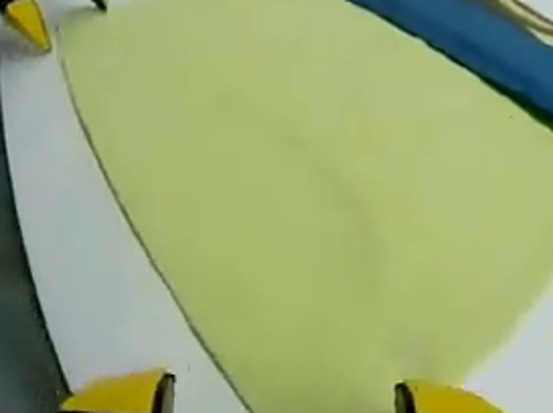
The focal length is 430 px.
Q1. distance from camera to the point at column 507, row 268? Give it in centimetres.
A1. Roughly 16.8cm.

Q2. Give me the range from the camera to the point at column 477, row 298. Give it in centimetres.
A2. 15.8cm or so.

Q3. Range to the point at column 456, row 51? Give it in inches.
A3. Roughly 11.0in from the viewpoint.

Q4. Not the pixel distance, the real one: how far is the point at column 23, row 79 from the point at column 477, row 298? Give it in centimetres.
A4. roughly 30.1cm

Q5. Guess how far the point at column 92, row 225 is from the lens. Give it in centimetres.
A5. The depth is 17.6cm.

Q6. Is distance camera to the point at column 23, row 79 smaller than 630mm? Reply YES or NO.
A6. YES

